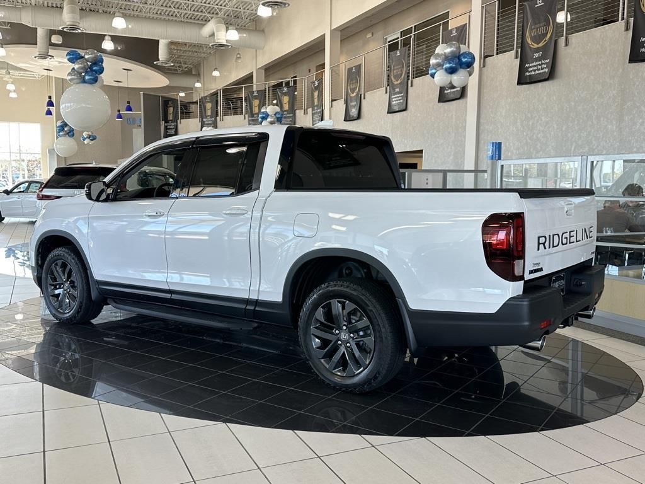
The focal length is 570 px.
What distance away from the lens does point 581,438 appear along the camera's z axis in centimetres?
296

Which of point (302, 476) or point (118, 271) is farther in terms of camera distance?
point (118, 271)

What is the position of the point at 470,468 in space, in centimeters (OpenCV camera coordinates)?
(69, 105, 263)

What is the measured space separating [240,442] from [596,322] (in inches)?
159

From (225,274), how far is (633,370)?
302 centimetres

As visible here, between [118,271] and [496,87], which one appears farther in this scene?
[496,87]

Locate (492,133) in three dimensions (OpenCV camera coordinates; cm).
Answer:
(321, -204, 1067)

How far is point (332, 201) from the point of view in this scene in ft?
11.1

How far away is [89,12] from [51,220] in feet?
49.4

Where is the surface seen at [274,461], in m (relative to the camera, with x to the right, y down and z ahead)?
(-0.23, 1.04, 2.68)

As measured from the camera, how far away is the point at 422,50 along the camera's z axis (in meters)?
16.0

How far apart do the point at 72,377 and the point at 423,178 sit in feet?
21.1

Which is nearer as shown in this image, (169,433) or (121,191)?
(169,433)

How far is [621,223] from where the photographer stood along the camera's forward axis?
19.3 feet

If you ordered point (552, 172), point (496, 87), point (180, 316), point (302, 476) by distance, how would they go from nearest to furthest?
point (302, 476), point (180, 316), point (552, 172), point (496, 87)

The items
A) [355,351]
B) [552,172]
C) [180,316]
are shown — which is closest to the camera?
[355,351]

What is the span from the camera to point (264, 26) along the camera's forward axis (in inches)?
817

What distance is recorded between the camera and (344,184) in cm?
416

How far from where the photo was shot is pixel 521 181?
7.68 m

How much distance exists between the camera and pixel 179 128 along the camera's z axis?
25.5 meters

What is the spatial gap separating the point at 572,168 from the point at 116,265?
17.5 feet

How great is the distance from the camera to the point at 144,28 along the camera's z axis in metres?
17.8

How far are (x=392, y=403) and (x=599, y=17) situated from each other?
9185 millimetres
